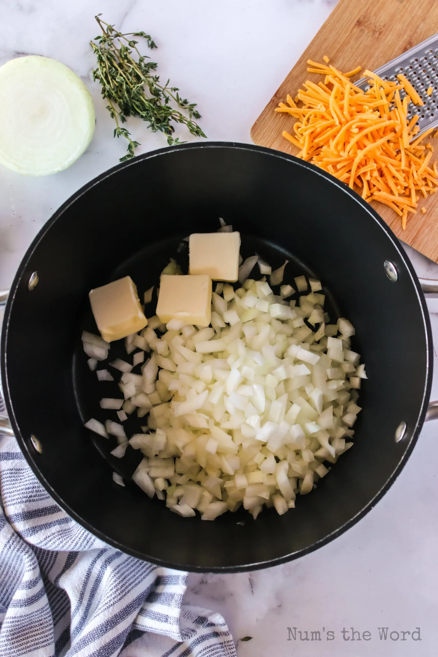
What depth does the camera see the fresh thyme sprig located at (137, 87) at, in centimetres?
about 37.3cm

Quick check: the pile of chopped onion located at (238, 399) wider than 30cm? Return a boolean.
false

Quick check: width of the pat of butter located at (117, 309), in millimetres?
about 32mm

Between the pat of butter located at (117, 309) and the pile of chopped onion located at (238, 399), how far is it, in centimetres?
about 8.6cm

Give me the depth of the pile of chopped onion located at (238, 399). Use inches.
about 13.9in

